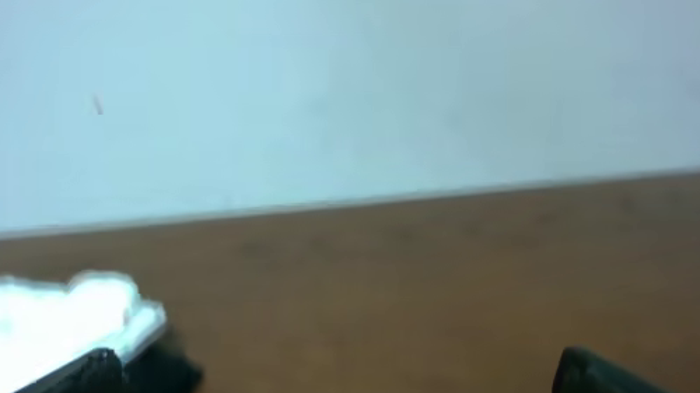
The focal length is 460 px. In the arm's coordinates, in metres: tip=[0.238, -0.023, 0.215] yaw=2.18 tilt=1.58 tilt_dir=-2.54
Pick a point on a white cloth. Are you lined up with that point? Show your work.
White cloth: pixel (0, 334)
Going straight down, the gripper lands: below the image
Offset right in the image ≈ -0.235 m
Offset up in the image ≈ 0.176 m
Image right, in the arm's axes = (cos(yaw), sin(yaw)) = (cos(2.18), sin(2.18)) = (-0.572, 0.820)
Image up, in the arm's axes = (-sin(yaw), cos(yaw)) = (-0.820, -0.572)
Move = offset right · image right + offset up · image up = -0.235 · (-0.572, 0.820) + 0.176 · (-0.820, -0.572) = (-0.010, -0.293) m
Goal = tip + move = (0.238, -0.023) + (-0.010, -0.293) = (0.228, -0.316) m
Length of the move = √((-0.010)² + (-0.293)²) = 0.293 m
Lined up (within 0.02 m)? 0.293 ≥ 0.02, so no
